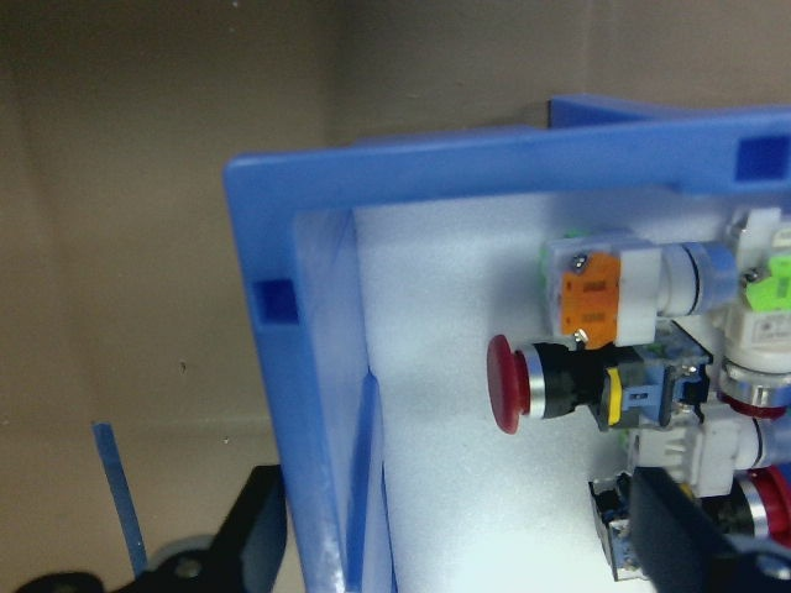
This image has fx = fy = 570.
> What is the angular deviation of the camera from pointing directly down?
Around 20 deg
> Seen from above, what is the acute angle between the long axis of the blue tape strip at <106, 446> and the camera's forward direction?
Around 7 deg
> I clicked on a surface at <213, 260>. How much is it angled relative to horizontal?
Around 0 deg
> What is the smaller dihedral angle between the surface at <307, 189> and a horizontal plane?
Around 1 deg
